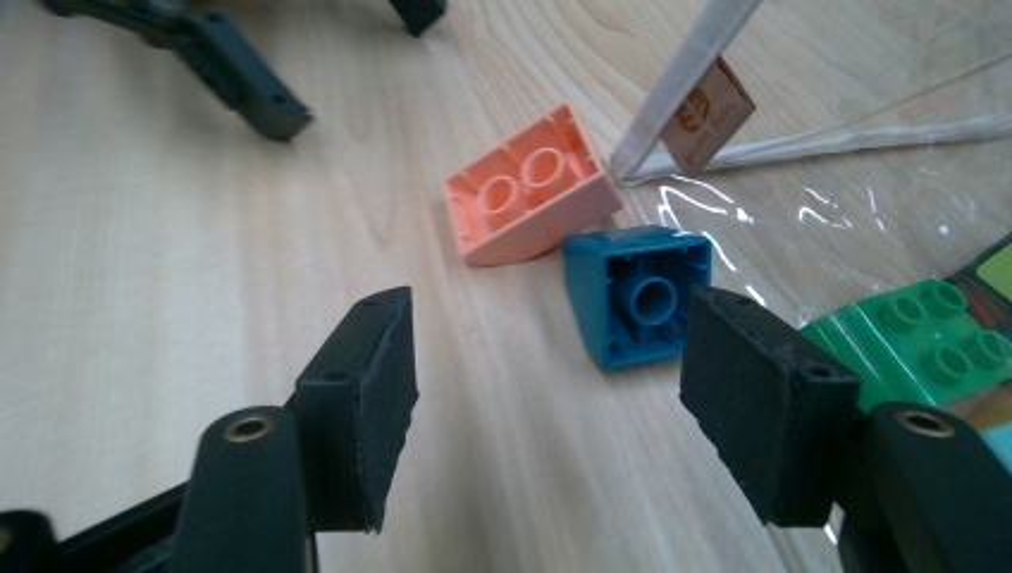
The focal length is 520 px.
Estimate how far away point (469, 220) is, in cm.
16.4
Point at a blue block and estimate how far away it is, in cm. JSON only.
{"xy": [638, 268], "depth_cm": 14.0}
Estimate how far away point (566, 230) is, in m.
0.155
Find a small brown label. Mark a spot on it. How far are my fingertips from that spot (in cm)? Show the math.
Where the fingertips would meet: at (546, 317), depth ~ 11.2 cm
Small brown label: at (714, 111), depth ~ 14.3 cm
Ahead = object depth - fingertip depth = 14.3 - 11.2 = 3.1 cm
Right of the fingertips ~ 4.9 cm
Down from the fingertips ~ -5.5 cm
Straight-line distance = sqrt(ahead**2 + right**2 + down**2) = sqrt(3.1**2 + 4.9**2 + (-5.5)**2) = 8.0 cm
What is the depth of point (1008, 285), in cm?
14.5
